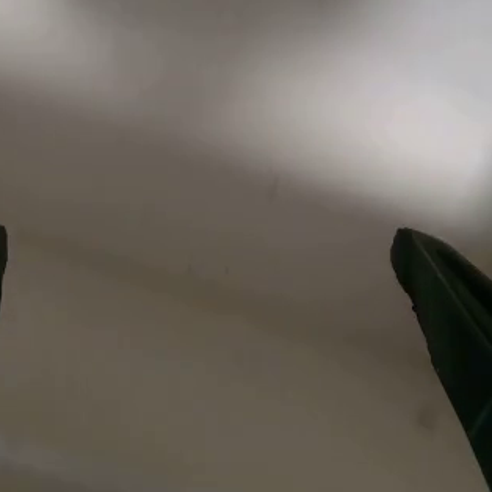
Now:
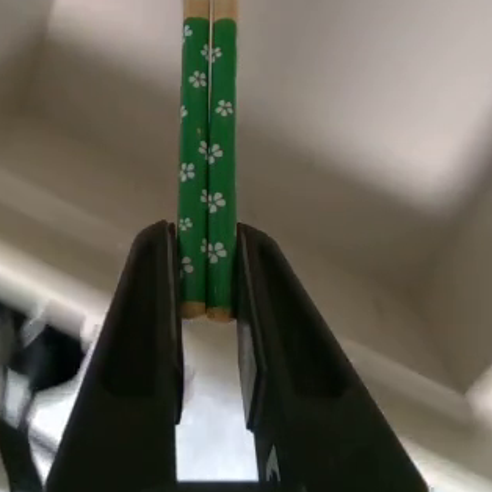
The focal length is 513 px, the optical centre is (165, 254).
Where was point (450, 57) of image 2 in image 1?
[386, 190]
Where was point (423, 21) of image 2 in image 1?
[341, 148]
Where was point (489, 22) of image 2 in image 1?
[432, 141]
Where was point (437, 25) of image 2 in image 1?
[362, 152]
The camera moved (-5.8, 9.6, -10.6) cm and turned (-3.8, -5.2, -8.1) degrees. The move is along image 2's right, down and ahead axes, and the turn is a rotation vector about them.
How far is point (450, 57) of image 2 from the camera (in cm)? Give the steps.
Same point in image 1: (386, 190)
Lens distortion: small
Without the rotation = (386, 190) rotated by (3.8, 5.2, 8.1) degrees = (456, 189)
Parallax in y = 189 − 57 = 132 px
Pixels from centre = 189 − 254 = -65 px
Depth = (focal length × move down − pixels from centre × move ahead) ÷ parallax = (513 × 9.6 − (-65) × (-10.6)) ÷ 132 = (4924.8 − 689) ÷ 132 = 4235.8 ÷ 132 = 32.1 cm
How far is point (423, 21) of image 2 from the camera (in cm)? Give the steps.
Same point in image 1: (341, 148)
Lens distortion: small
Without the rotation = (341, 148) rotated by (3.8, 5.2, 8.1) degrees = (414, 138)
Parallax in y = 138 − 21 = 117 px
Pixels from centre = 138 − 254 = -116 px
Depth = (focal length × move down − pixels from centre × move ahead) ÷ parallax = (513 × 9.6 − (-116) × (-10.6)) ÷ 117 = (4924.8 − 1229.6) ÷ 117 = 3695.2 ÷ 117 = 31.6 cm
